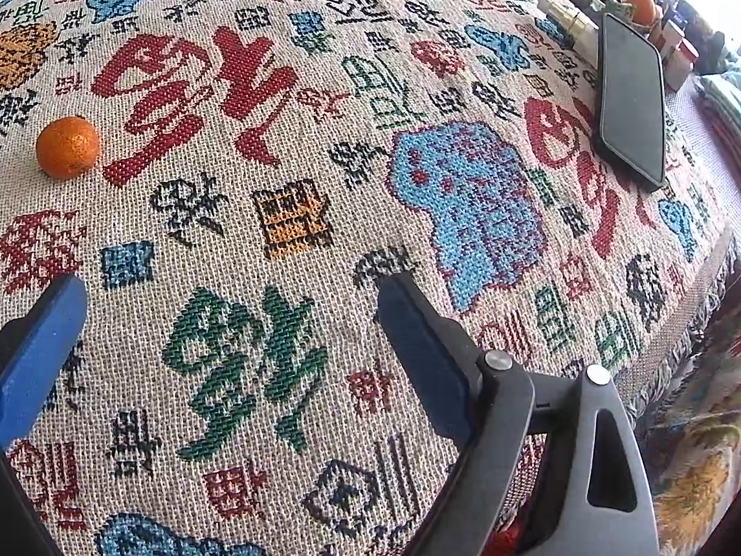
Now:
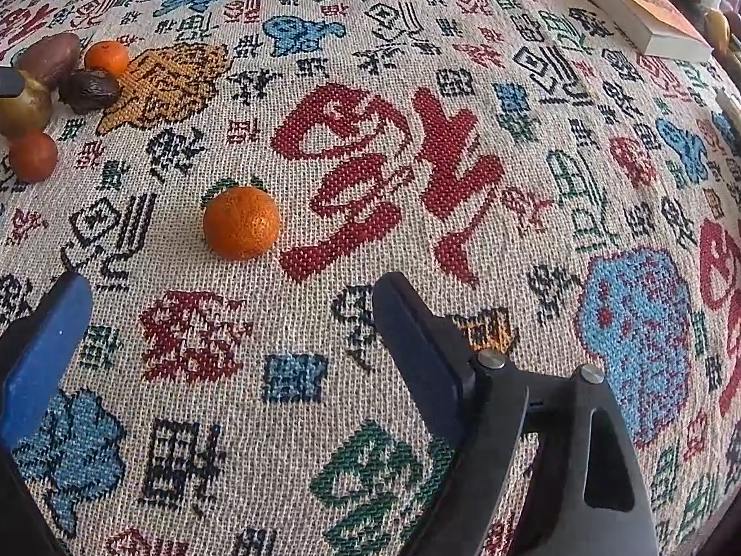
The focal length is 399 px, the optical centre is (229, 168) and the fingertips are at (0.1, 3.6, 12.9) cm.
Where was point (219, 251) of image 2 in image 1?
[52, 175]
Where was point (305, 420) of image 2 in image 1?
[143, 297]
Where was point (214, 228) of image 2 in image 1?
[44, 154]
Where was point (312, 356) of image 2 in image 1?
[139, 243]
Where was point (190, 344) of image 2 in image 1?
[38, 254]
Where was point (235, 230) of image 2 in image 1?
[59, 149]
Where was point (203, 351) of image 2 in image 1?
[49, 258]
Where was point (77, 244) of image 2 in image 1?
out of view
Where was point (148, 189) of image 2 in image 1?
out of view
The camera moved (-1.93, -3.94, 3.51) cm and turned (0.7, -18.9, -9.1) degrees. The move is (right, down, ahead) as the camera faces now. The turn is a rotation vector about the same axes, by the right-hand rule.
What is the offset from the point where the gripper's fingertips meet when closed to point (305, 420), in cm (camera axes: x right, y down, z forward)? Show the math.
Same point in image 1: (143, 297)
Lens distortion: too large to triangulate
Depth: about 12.2 cm
Right of the camera: about 2.7 cm
Down from the camera: about 9.1 cm
Offset = (right, down, depth) - fingertips = (2.7, 9.1, 12.2) - (0.1, 3.6, 12.9) = (2.6, 5.5, -0.7) cm
Is that point where the fingertips would close? no
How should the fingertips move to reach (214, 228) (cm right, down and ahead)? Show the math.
Same point in image 1: (44, 154)
Lens distortion: small
With the camera's turn undone = (44, 154) rotated by (-0.7, 18.9, 9.1) degrees = (190, 143)
Shift in y = 143 - 228 = -85 px
Pixels from centre = 143 - 168 = -25 px
Depth = (focal length * move down - pixels from centre * move ahead) / shift = (399 * (-3.94) - (-25) * 3.51) / (-85) = (-1572.06 - (-87.75)) / (-85) = -1484.31 / (-85) = 17.5 cm
Right of the camera = (x - centre x) * depth / focal length = (214 - 229) * 17.5 / 399 = -0.7 cm
Down from the camera = (y - centre y) * depth / focal length = (228 - 168) * 17.5 / 399 = 2.6 cm
Offset = (right, down, depth) - fingertips = (-0.7, 2.6, 17.5) - (0.1, 3.6, 12.9) = (-0.8, -1.0, 4.6) cm
Is that point where the fingertips would close? no
